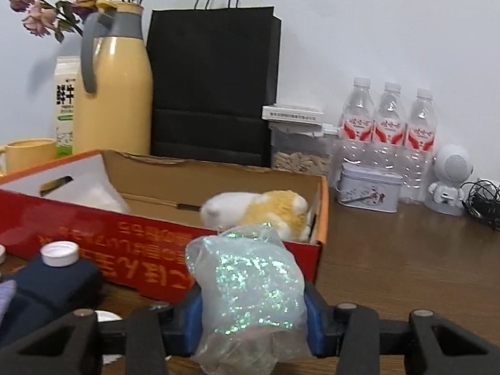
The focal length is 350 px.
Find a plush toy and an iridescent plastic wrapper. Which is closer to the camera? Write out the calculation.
Plush toy: pixel (282, 208), depth ≈ 33.0 cm
Iridescent plastic wrapper: pixel (251, 280), depth ≈ 12.3 cm
Depths: 12.3 < 33.0
Closer: iridescent plastic wrapper
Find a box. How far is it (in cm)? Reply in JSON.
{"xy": [138, 249], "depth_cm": 24.7}
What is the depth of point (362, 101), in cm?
62.0
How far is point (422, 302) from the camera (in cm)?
29.0
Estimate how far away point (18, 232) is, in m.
0.273
